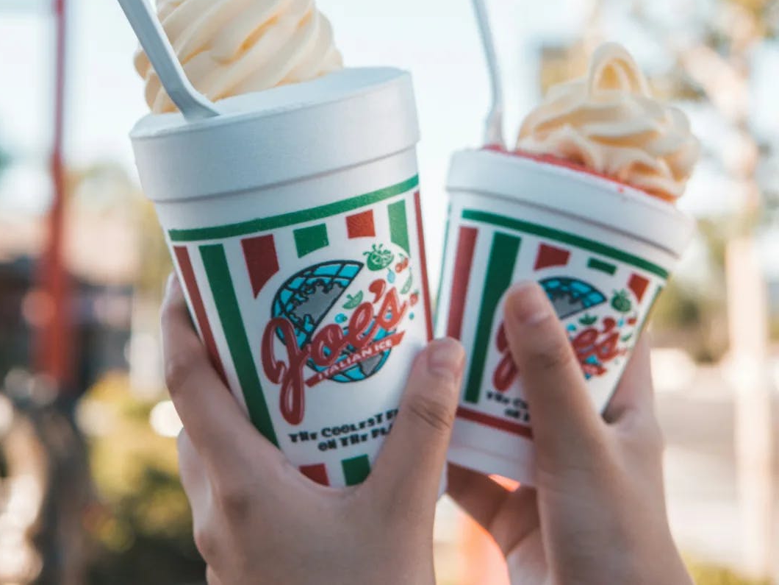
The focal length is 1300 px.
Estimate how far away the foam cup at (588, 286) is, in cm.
43.9
